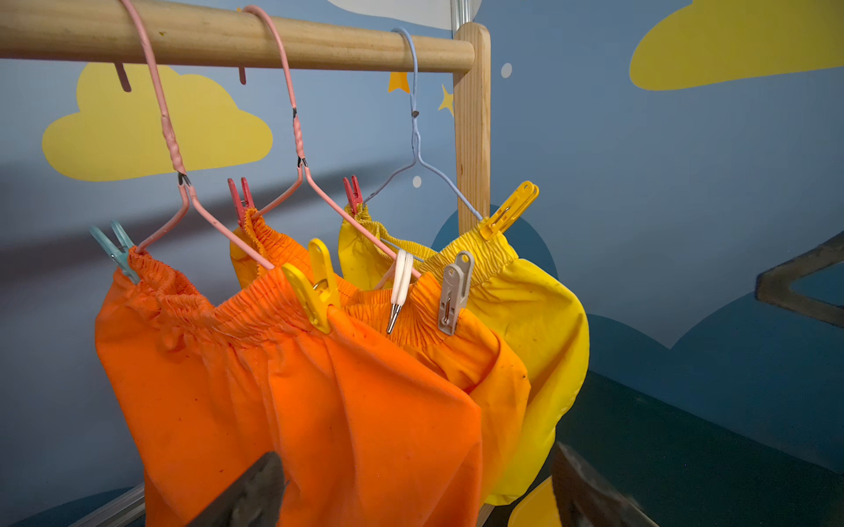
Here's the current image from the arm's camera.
(1) Gripper needs to face the red clothespin @ 353,194. What's the shift across and up/down?
(A) 8.7 centimetres to the left, then 0.9 centimetres up
(B) 8.7 centimetres to the right, then 0.9 centimetres up
Solution: A
(2) Estimate the distance between the fingertips and the grey clothespin @ 458,271.
(A) 21.6 centimetres
(B) 10.7 centimetres
Solution: B
(3) How much should the end effector move right or left, up or down, and forward or back to get to the yellow clothespin @ 318,295?
(A) 6.0 centimetres to the right, then 0.3 centimetres up, then 9.5 centimetres forward
(B) 6.0 centimetres to the left, then 0.3 centimetres up, then 9.5 centimetres forward
Solution: B
(4) Estimate depth: the teal clothespin @ 118,255.
(A) 22.0 centimetres
(B) 34.3 centimetres
Solution: A
(5) Move the jaws to point at the teal clothespin @ 118,255: how far each way?
(A) 22.2 centimetres to the right, then 0.9 centimetres up
(B) 22.2 centimetres to the left, then 0.9 centimetres up
Solution: B
